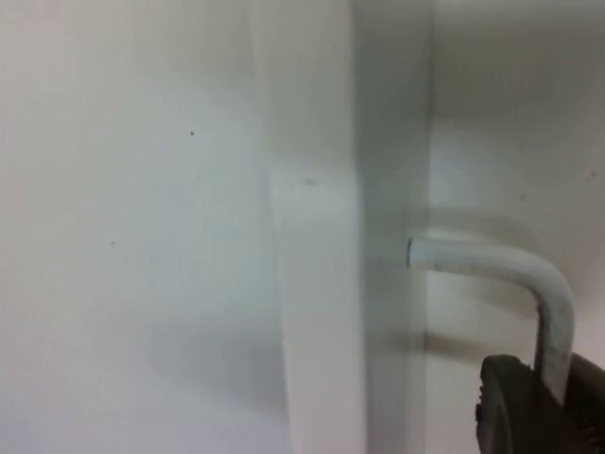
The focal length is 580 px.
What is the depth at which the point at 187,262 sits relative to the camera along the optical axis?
176 mm

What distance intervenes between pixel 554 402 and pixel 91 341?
16.3 centimetres

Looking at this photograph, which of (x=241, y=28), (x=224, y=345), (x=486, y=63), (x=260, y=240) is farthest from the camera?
(x=224, y=345)

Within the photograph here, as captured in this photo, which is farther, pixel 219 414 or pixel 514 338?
pixel 219 414

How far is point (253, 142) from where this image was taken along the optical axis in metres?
0.151

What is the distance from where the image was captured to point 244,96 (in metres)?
0.147

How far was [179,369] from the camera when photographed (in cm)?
19.4

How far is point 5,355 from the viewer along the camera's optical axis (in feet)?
0.767

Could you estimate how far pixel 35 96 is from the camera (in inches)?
7.00

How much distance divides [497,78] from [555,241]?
0.123 feet

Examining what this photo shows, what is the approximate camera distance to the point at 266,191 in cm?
15.5

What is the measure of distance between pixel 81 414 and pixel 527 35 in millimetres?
203

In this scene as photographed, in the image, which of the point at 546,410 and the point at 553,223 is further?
the point at 553,223

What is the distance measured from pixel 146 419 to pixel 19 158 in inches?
3.94

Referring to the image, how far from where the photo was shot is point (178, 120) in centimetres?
15.9

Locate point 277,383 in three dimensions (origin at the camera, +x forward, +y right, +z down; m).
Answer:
(0.177, -0.009, 0.045)

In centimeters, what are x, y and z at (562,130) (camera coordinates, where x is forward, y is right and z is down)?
(11.9, 5.2, -2.2)

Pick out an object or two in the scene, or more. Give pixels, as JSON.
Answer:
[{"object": "white handle", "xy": [529, 274]}]
